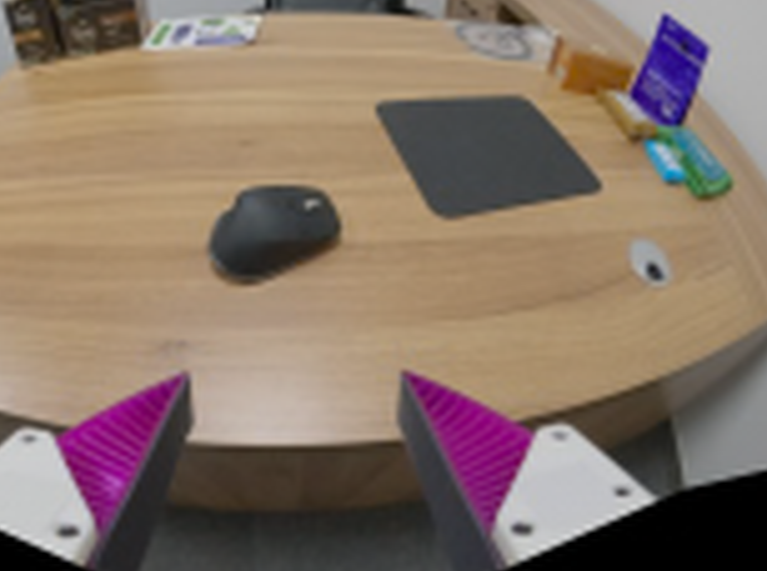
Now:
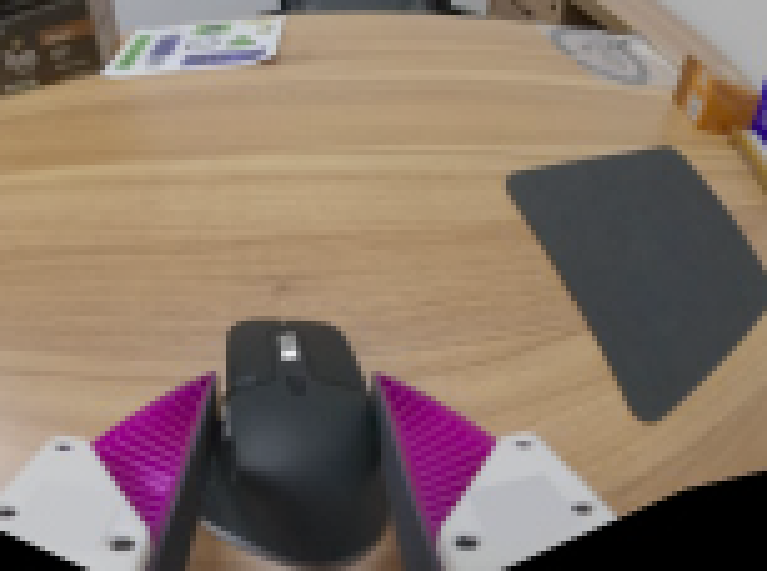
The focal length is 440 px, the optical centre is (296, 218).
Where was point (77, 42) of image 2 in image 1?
[125, 25]
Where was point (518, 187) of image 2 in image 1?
[382, 109]
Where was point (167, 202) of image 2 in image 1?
[188, 112]
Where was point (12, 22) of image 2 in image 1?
[80, 8]
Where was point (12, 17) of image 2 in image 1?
[80, 5]
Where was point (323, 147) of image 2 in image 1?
[274, 88]
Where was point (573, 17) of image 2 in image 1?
[503, 15]
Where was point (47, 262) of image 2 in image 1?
[119, 139]
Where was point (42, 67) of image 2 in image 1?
[99, 39]
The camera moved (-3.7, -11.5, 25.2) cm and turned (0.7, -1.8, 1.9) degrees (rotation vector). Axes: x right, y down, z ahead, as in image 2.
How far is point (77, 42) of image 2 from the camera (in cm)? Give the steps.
Match in image 1: (125, 25)
Lens distortion: too large to triangulate
Depth by eye ≈ 41.6 cm
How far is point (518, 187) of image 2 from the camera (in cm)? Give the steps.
Match in image 1: (382, 109)
Lens distortion: too large to triangulate
Depth by eye ≈ 29.0 cm
